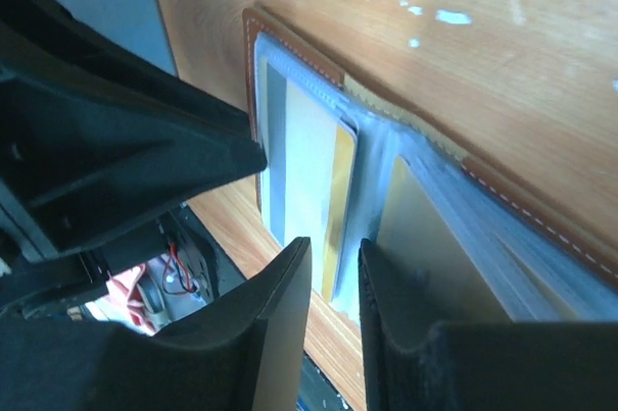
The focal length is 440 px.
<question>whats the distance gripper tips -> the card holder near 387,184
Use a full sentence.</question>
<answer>The straight-line distance between the gripper tips and the card holder near 387,184 is 3.7 centimetres.</answer>
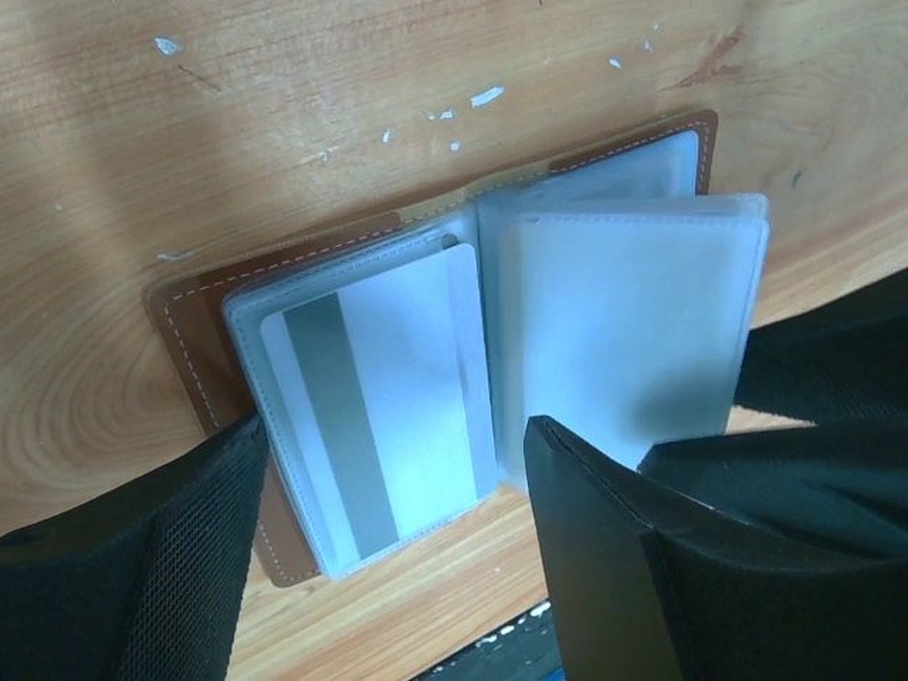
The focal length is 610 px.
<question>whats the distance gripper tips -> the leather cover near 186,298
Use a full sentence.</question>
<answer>The straight-line distance between the gripper tips and the leather cover near 186,298 is 5.7 centimetres.</answer>
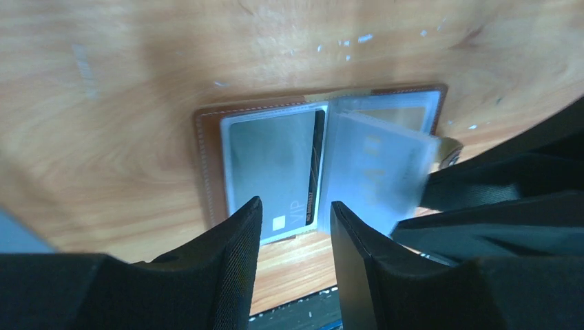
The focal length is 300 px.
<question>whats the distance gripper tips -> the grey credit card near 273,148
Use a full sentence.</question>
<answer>The straight-line distance between the gripper tips and the grey credit card near 273,148 is 3.6 centimetres.</answer>
